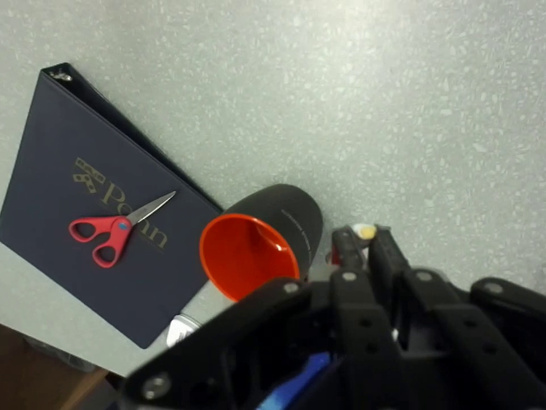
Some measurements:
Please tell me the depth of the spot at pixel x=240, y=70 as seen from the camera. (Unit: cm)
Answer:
approximately 35.9 cm
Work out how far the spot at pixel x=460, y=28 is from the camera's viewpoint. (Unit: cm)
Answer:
approximately 27.4 cm
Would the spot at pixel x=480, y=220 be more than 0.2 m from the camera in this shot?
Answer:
yep
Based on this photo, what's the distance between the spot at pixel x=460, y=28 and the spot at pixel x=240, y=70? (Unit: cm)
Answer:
approximately 17.4 cm
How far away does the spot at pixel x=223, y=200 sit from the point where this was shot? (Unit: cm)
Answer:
approximately 43.0 cm
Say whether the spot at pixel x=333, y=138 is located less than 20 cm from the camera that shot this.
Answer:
nope
